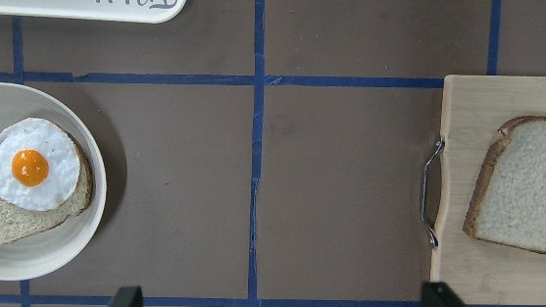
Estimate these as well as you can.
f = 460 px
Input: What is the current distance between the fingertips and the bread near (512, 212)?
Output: About 0.396 m
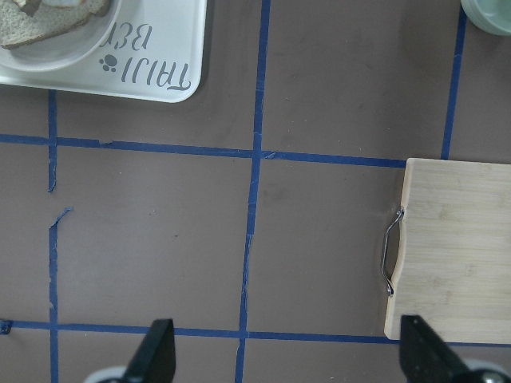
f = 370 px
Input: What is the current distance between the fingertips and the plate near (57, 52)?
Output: About 0.424 m
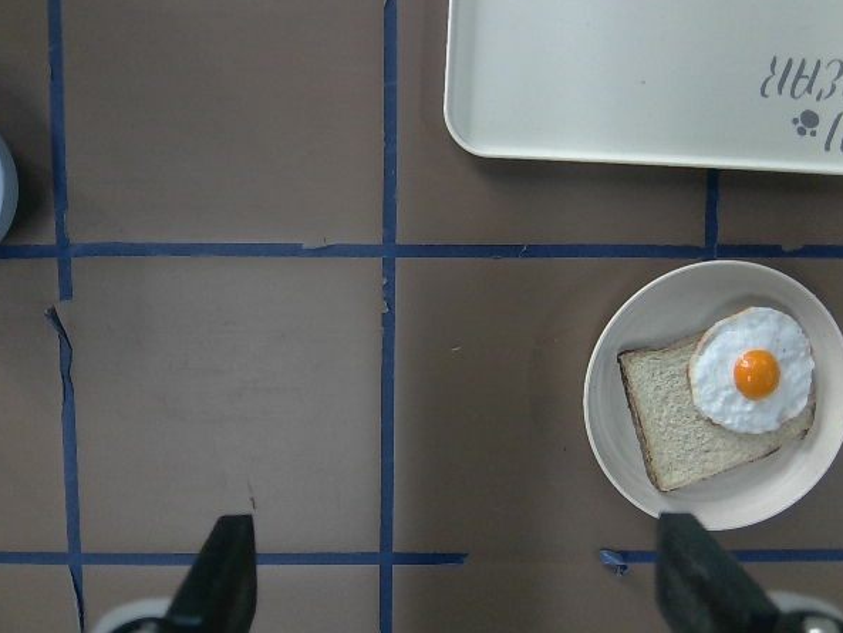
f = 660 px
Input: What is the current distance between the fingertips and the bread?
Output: About 0.387 m
